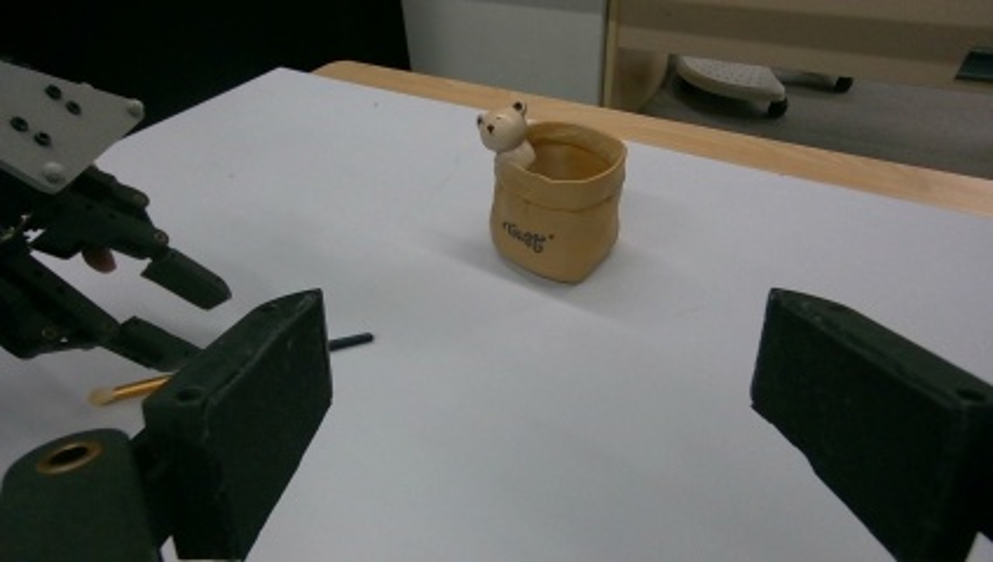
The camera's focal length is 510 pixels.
Width of the bear pouch greater than 0.051m? Answer in JSON. Answer: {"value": true}
What's the range from the camera to the bear pouch, in metres? Answer in JSON. Answer: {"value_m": 0.282}
